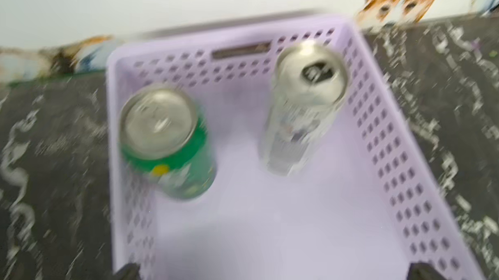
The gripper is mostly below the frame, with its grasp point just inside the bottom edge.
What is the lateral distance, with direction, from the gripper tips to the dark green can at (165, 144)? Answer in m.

Measured sideways from the fingers, the position of the dark green can at (165, 144) is 0.078 metres to the left.

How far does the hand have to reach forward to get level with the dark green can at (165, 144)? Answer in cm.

Only counting the approach direction, the dark green can at (165, 144) is forward of the fingertip plane by 10.2 centimetres.

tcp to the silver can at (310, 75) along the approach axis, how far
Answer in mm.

The gripper's remaining advance to be level with the silver can at (310, 75) is 122 millimetres.

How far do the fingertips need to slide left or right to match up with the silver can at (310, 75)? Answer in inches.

The side offset from the fingertips to the silver can at (310, 75) works out to 0.9 inches to the right.

